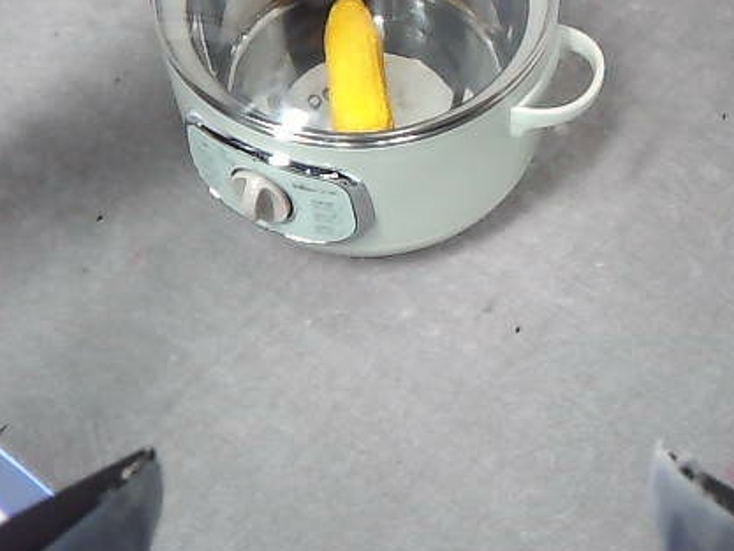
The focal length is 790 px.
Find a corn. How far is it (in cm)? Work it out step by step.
Pixel: (356, 64)
Edge pixels: (327, 68), (384, 61)
Apparent size = sqrt((384 - 327)^2 + (68 - 61)^2) = 57 px
Actual size: about 3.8 cm
Depth = focal length * actual size / apparent size = 790 * 3.8 / 57 = 52.7 cm
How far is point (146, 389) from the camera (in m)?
0.502
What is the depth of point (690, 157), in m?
0.581
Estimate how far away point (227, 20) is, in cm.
52.6
